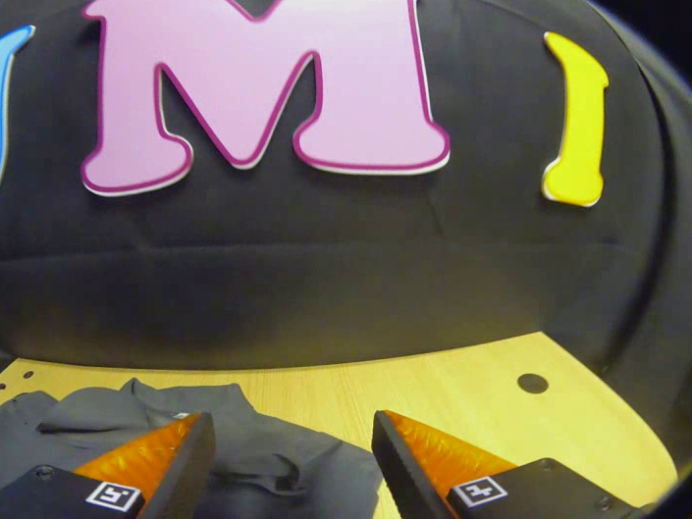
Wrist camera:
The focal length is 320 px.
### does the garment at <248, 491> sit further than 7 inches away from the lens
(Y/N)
Y.

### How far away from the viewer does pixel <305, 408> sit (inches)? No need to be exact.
Roughly 14 inches.

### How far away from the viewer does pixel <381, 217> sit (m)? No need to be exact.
Roughly 0.32 meters.

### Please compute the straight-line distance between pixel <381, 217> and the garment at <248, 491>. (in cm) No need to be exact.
Roughly 34 centimeters.

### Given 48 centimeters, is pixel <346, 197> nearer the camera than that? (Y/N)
Y.

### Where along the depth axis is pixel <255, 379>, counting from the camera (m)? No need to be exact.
Roughly 0.41 meters.

